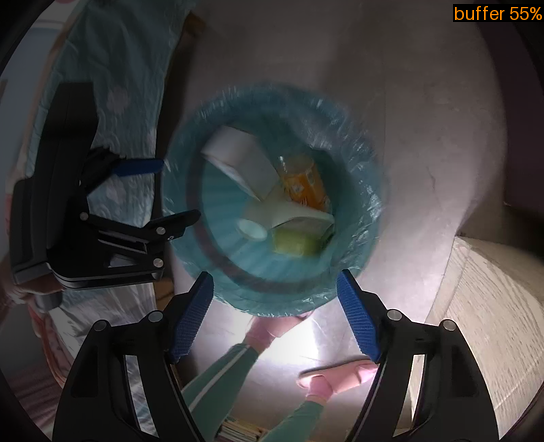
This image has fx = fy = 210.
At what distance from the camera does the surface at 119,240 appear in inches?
4
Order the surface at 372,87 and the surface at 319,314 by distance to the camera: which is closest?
surface at 372,87
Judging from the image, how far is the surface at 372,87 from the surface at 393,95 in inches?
2
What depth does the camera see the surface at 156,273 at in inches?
4
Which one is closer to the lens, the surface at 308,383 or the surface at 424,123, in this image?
surface at 424,123
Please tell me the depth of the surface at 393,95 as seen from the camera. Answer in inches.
12
